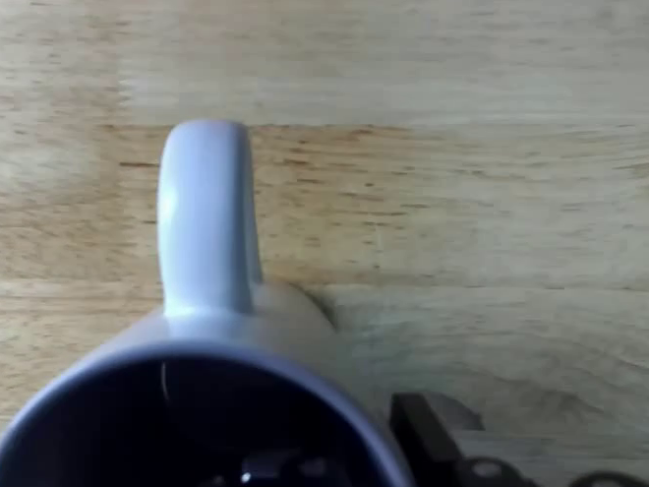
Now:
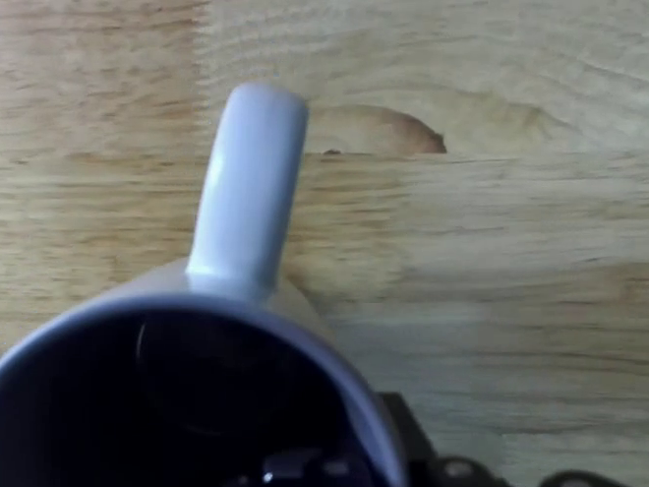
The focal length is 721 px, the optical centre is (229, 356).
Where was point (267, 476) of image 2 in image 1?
on the gripper
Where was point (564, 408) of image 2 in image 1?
out of view
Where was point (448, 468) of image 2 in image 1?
on the gripper
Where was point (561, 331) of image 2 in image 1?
out of view
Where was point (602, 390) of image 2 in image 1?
out of view
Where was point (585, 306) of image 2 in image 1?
out of view
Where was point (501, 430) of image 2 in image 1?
out of view
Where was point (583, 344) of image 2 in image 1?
out of view
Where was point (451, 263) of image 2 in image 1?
out of view
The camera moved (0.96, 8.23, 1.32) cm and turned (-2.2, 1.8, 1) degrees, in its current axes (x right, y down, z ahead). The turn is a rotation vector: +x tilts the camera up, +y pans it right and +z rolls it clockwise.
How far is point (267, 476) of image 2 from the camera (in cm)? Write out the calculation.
Same point in image 1: it moves with the camera, so can't triangulate
Estimated depth ≈ 12.8 cm
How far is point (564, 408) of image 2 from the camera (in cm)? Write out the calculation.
Same point in image 1: out of view, so can't triangulate
Estimated depth ≈ 26.7 cm
